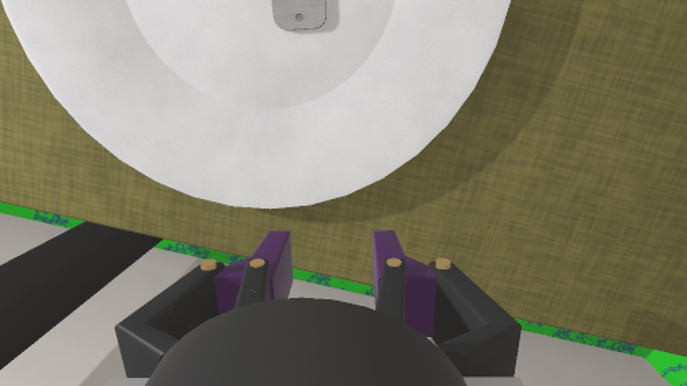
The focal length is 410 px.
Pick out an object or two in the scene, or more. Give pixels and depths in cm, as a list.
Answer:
- plate (250, 81): 22.3 cm

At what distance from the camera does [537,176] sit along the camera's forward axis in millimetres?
232

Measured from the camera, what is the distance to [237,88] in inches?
8.83

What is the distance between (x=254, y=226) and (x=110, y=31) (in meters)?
0.13

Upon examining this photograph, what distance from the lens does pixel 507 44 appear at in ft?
0.70

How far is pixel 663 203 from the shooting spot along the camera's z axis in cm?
23.2

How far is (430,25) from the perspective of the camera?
20.4 cm

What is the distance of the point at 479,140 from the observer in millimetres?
228

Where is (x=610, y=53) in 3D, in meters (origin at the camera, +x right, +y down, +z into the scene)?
(0.141, -0.073, 0.212)

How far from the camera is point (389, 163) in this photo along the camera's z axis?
0.22 metres

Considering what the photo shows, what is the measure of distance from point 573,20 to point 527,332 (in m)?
0.89

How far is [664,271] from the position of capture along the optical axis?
0.798 feet

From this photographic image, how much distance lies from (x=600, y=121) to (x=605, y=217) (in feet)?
0.19

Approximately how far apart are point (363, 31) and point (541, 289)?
0.19 meters

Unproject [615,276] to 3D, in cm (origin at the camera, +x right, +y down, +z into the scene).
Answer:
(16.9, 5.2, 24.6)
